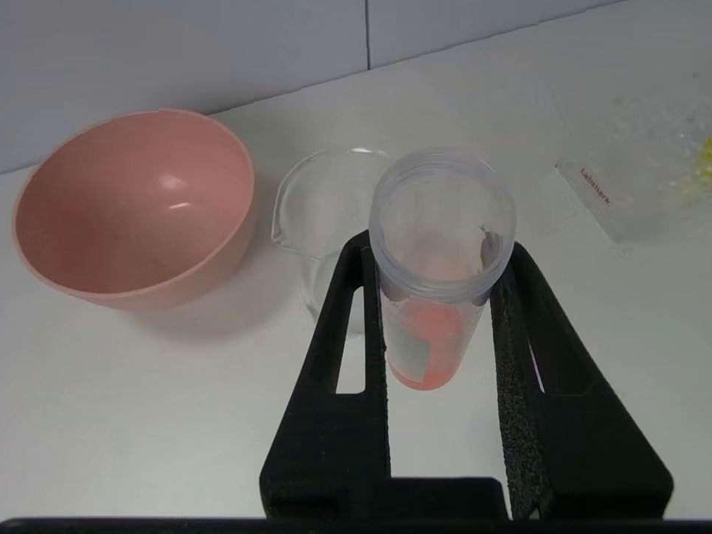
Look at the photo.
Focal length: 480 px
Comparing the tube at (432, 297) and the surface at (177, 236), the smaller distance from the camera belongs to the tube at (432, 297).
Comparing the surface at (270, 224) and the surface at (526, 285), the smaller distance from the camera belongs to the surface at (526, 285).
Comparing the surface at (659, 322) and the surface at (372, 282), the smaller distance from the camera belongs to the surface at (372, 282).
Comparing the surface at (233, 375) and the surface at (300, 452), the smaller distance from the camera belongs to the surface at (300, 452).
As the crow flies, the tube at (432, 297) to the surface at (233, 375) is 26.3 cm.
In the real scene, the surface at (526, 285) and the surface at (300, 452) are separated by 5.9 cm, point to point.
